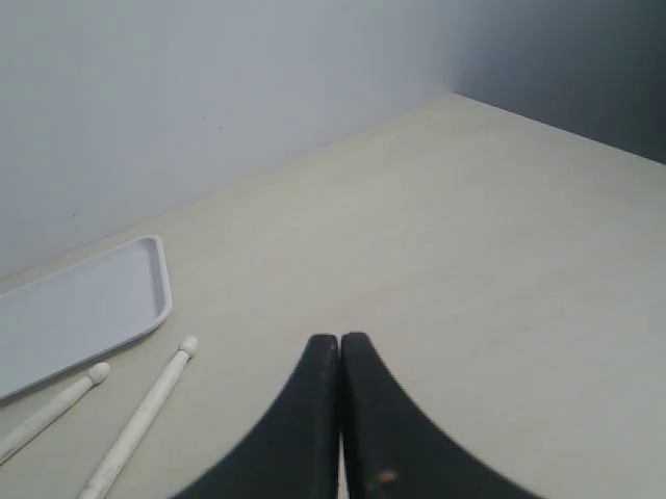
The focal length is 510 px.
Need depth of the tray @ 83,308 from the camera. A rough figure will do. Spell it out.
fifty-three centimetres
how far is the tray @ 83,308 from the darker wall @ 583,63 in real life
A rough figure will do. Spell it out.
seventy-six centimetres
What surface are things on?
They are on a plain, pale beige surface with walls behind it.
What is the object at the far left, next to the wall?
a shallow white or light grey tray
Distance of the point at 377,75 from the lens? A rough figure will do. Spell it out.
sixty-nine centimetres
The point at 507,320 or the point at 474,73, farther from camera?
the point at 474,73
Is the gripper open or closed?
closed, or nearly so
